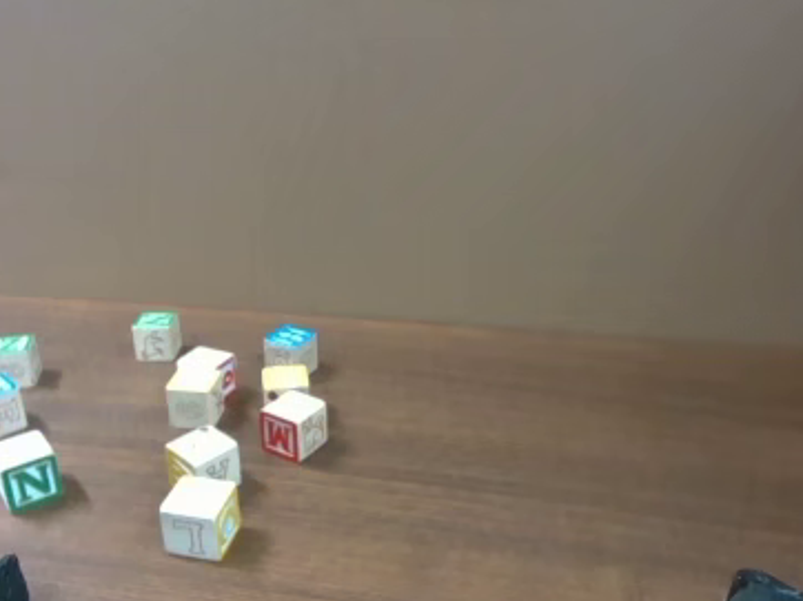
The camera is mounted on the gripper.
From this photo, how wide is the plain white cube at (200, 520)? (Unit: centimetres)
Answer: Roughly 4.0 cm.
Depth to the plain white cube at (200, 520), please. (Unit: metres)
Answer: Roughly 0.357 m.
